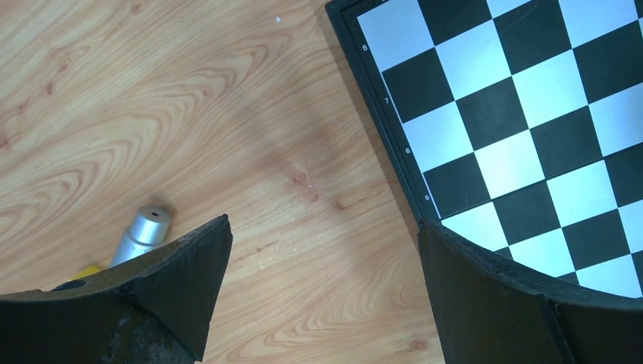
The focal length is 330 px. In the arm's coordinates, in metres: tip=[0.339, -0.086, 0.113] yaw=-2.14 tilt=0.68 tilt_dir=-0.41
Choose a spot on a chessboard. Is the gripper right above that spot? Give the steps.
Chessboard: pixel (501, 80)
Spot straight below the gripper: (341, 178)
Gap right in the picture ≈ 0.099 m
Gap up in the picture ≈ 0.070 m
Picture right, in the arm's axes = (cos(yaw), sin(yaw)) = (cos(-2.14), sin(-2.14)) = (-0.539, -0.842)
Picture up, in the arm's axes = (-sin(yaw), cos(yaw)) = (0.842, -0.539)
Move = gap right · picture right + gap up · picture up = 0.099 · (-0.539, -0.842) + 0.070 · (0.842, -0.539) = (0.006, -0.121) m
Target = tip + move = (0.339, -0.086) + (0.006, -0.121) = (0.345, -0.207) m
Distance to move = √(0.006² + (-0.121)²) = 0.121 m
Lined up (within 0.02 m)? 0.121 ≥ 0.02, so no
